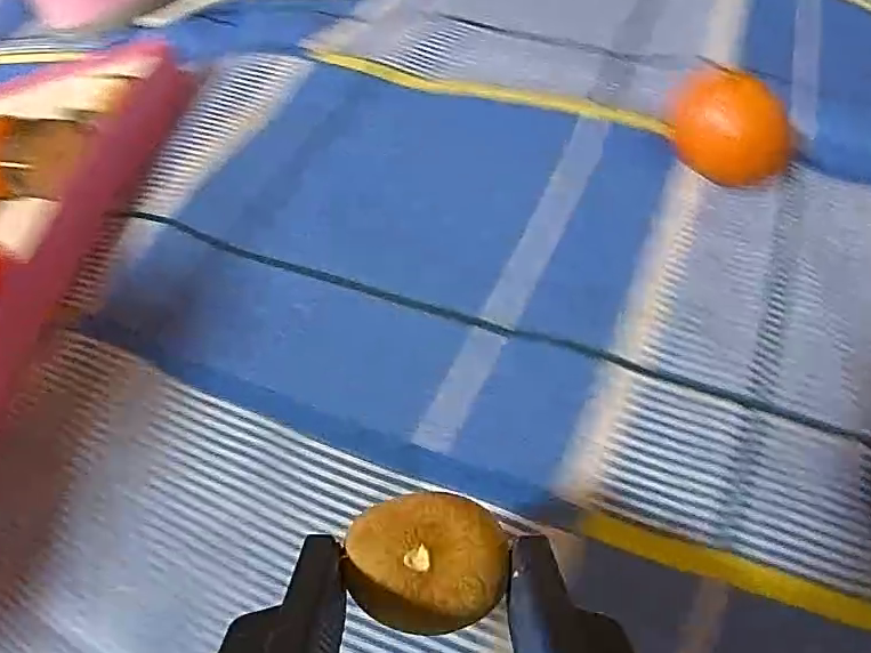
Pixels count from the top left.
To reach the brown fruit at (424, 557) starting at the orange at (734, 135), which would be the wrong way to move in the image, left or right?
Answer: right
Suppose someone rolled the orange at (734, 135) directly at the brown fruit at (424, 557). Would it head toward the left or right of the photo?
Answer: left
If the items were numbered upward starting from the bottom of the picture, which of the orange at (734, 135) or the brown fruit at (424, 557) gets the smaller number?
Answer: the brown fruit
